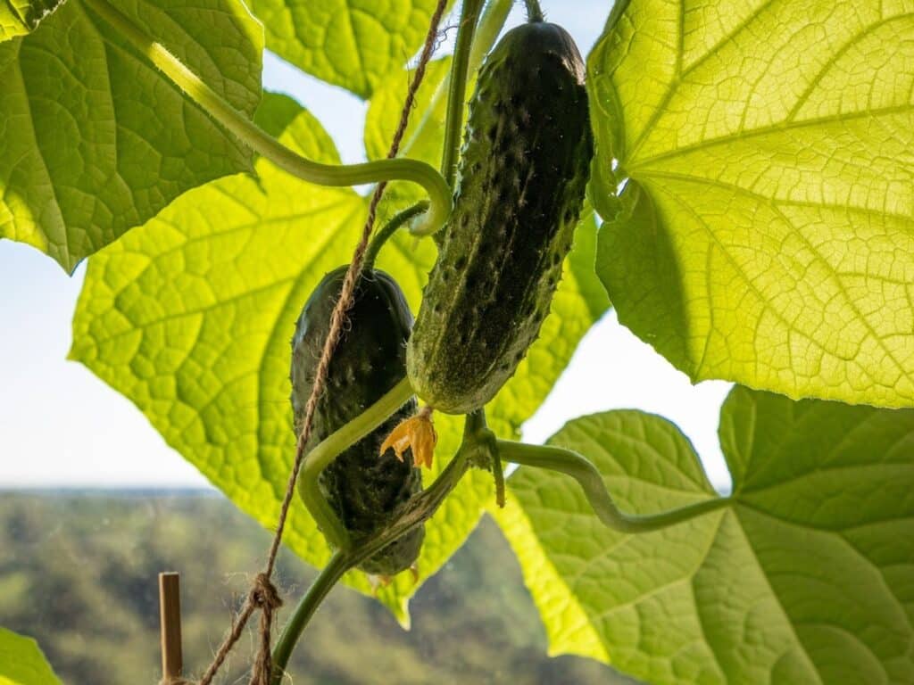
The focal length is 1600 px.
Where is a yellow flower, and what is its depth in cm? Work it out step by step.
Location: (414, 439)
Opposite edges: (396, 458), (430, 410)
Span in pixels = √((430 − 396)² + (458 − 410)²) = 59 px
Physical span ≈ 1.5 cm
Depth = focal length × physical span / span in pixels = 1600 × 1.5 / 59 = 40.7 cm
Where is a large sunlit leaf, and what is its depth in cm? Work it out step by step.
Location: (239, 330)
Opposite edges: (89, 271), (528, 414)
Span in pixels = √((528 − 89)² + (414 − 271)²) = 462 px
Physical span ≈ 16.4 cm
Depth = focal length × physical span / span in pixels = 1600 × 16.4 / 462 = 56.8 cm
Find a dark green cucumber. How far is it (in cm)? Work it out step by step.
Location: (505, 219)
Opposite edges: (453, 411), (555, 25)
Span in pixels = √((555 − 453)² + (411 − 25)²) = 399 px
Physical span ≈ 10.4 cm
Depth = focal length × physical span / span in pixels = 1600 × 10.4 / 399 = 41.7 cm
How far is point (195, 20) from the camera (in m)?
0.443
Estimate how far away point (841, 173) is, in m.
0.450
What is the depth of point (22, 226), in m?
0.458
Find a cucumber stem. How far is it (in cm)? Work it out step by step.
Location: (600, 490)
Opposite edges: (497, 444), (720, 507)
Span in pixels = √((720 − 497)² + (507 − 444)²) = 232 px
Physical span ≈ 6.6 cm
Depth = focal length × physical span / span in pixels = 1600 × 6.6 / 232 = 45.5 cm
